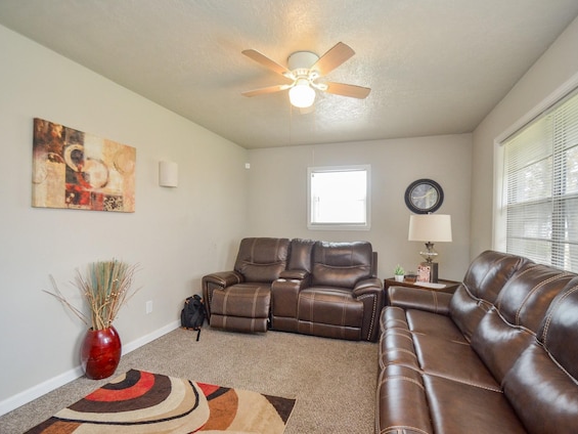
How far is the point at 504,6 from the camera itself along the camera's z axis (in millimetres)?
1525

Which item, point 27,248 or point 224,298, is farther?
point 224,298

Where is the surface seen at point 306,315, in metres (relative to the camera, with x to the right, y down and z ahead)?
(0.20, 1.08, 3.02)

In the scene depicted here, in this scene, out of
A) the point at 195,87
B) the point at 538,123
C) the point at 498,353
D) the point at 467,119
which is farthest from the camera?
the point at 467,119

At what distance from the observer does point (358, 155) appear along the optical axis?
4.29 m

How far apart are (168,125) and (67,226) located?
1522 mm

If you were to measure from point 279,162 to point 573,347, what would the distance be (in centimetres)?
418

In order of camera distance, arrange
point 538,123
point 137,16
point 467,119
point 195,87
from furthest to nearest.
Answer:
1. point 467,119
2. point 195,87
3. point 538,123
4. point 137,16

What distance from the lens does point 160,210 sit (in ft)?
10.1

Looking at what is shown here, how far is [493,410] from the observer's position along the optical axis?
3.55 feet

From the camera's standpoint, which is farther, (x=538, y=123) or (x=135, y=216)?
(x=135, y=216)

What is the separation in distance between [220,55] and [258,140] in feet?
7.49

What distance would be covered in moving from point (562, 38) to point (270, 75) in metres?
2.02

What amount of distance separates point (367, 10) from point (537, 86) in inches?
60.5

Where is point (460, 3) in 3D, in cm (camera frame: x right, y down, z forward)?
(97, -120, 152)

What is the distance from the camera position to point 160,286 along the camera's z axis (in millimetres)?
3077

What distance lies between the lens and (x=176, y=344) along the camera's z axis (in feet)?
9.33

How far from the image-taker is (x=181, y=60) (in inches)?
86.4

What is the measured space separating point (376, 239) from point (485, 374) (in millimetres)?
2861

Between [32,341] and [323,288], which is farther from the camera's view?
[323,288]

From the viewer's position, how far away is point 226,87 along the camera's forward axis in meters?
2.62

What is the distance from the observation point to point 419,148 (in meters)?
4.01

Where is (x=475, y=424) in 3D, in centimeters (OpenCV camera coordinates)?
(69, 76, 99)
